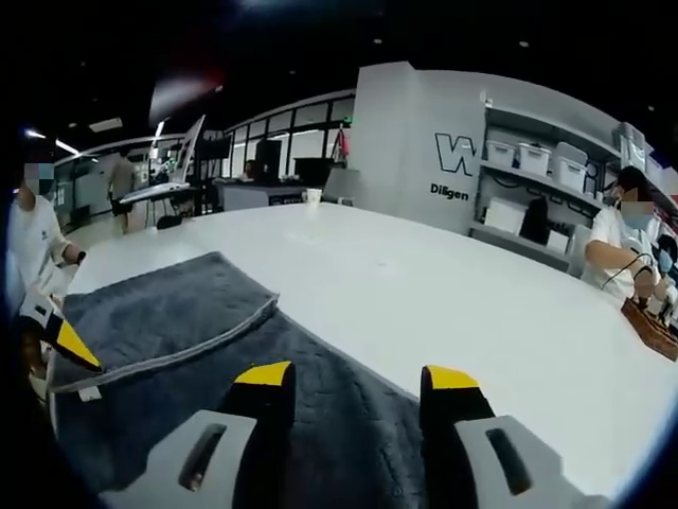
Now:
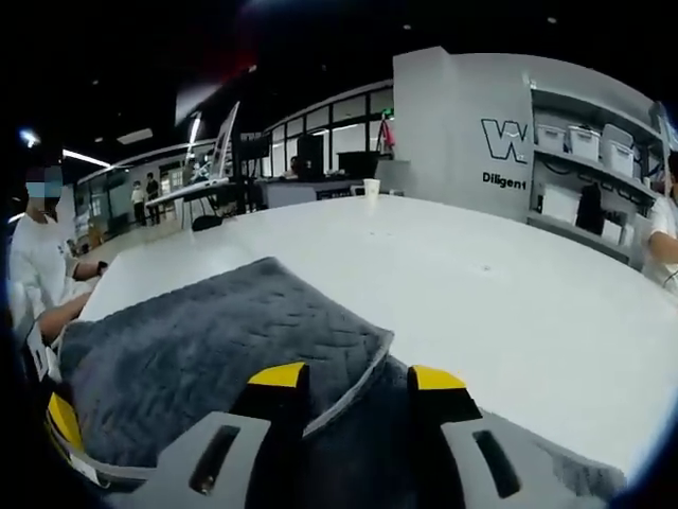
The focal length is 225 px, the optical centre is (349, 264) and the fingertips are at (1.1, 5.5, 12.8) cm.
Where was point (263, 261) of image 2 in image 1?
[210, 254]
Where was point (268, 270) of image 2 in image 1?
[214, 263]
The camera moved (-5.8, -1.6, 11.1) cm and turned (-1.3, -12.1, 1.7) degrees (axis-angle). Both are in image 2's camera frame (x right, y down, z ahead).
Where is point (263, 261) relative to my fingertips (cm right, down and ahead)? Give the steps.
Match in image 1: (210, 254)
Lens distortion: too large to triangulate
Estimated depth ~ 29.5 cm
Right of the camera ~ -11.8 cm
Down from the camera ~ -0.5 cm
Offset = (right, down, depth) - fingertips = (-11.8, -0.5, 29.5) - (1.1, 5.5, 12.8) = (-12.9, -6.0, 16.7) cm
Is that point where the fingertips would close? no
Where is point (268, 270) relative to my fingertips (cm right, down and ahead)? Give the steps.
Match in image 1: (214, 263)
Lens distortion: too large to triangulate
Estimated depth ~ 27.5 cm
Right of the camera ~ -10.3 cm
Down from the camera ~ 0.8 cm
Offset = (right, down, depth) - fingertips = (-10.3, 0.8, 27.5) - (1.1, 5.5, 12.8) = (-11.4, -4.7, 14.7) cm
Is that point where the fingertips would close? no
